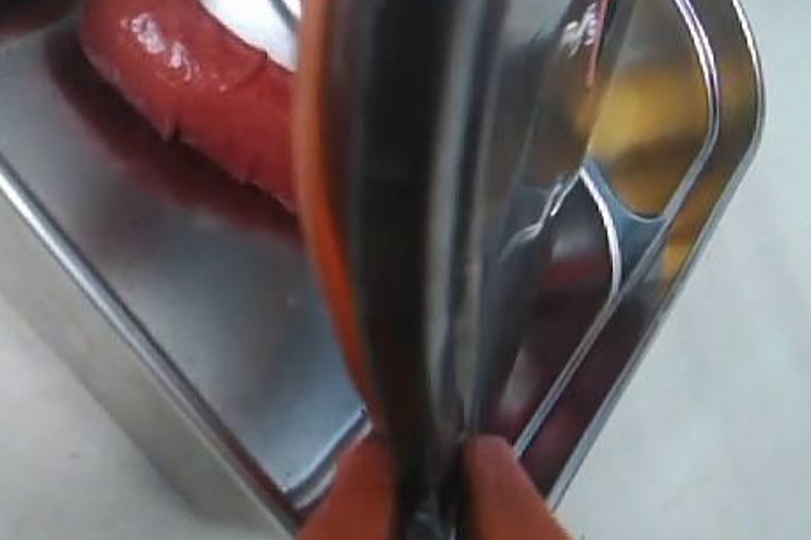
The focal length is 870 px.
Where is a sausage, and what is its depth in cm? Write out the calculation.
Pixel: (206, 89)
Edge pixels: (163, 139), (242, 40)
Size in pixels = √((242 - 163)² + (139 - 40)²) = 127 px
True size ≈ 2.7 cm
Depth = focal length · true size / size in pixels = 870 · 2.7 / 127 = 18.5 cm
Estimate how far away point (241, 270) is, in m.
0.21
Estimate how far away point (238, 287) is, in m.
0.20
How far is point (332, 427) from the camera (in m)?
0.21
